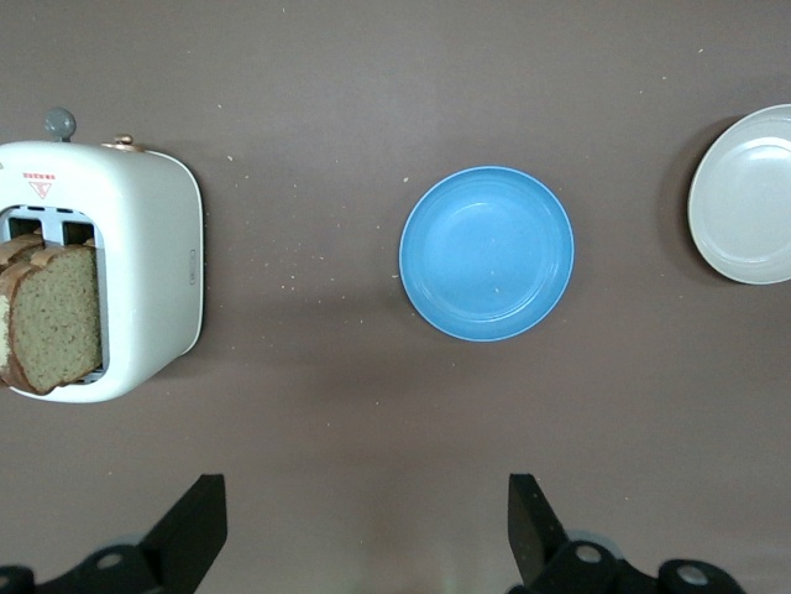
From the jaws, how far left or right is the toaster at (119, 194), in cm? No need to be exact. About 22 cm left, I think.
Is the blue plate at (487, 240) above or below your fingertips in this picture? The blue plate at (487, 240) appears above the fingertips in the picture.
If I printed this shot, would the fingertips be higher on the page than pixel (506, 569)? Yes.
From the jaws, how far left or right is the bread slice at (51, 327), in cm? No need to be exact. About 26 cm left, I think.
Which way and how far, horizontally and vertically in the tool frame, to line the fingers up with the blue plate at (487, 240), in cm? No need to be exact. The gripper should go 11 cm right and 10 cm up.
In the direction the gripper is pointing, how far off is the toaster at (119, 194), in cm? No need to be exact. 23 cm.
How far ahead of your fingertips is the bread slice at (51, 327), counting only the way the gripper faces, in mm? Approx. 203 mm.
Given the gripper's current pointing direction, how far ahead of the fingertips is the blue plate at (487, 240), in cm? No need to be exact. 40 cm or so.
